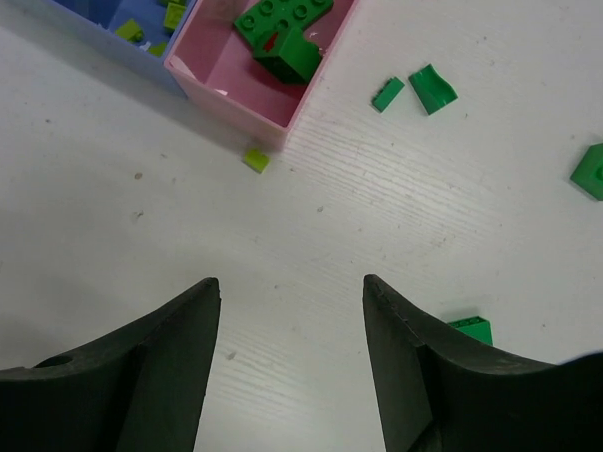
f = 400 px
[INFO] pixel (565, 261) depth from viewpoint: 11.9 inches
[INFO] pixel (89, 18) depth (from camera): 9.8 inches
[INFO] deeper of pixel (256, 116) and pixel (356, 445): pixel (356, 445)
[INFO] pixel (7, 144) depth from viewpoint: 10.6 inches
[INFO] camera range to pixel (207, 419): 11.2 inches
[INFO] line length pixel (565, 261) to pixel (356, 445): 8.5 inches
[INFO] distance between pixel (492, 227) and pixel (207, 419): 10.1 inches
